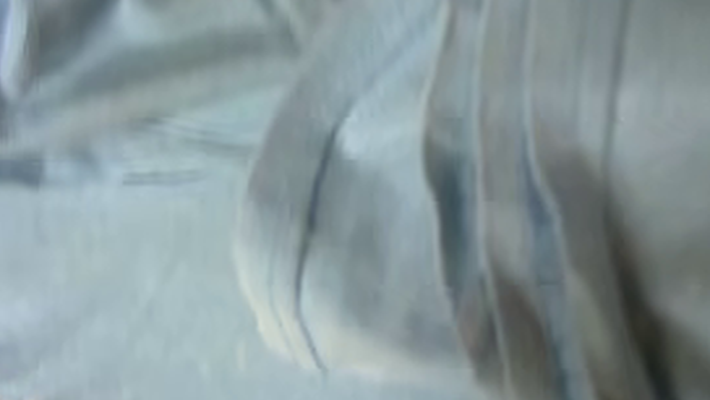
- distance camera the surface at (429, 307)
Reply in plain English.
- The surface at (429, 307) lies at roughly 0.177 metres from the camera.
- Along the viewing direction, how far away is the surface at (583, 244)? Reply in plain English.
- From the lens, the surface at (583, 244) is about 0.148 metres away.
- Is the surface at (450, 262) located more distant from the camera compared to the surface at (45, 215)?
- No
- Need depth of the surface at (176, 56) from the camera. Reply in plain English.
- The depth at the surface at (176, 56) is 0.193 metres.
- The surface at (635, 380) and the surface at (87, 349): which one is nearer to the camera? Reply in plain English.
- Of the surface at (635, 380) and the surface at (87, 349), the lower depth value goes to the surface at (635, 380).
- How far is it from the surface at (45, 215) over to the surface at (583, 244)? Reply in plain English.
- Straight-line distance, the surface at (45, 215) to the surface at (583, 244): 0.154 metres.
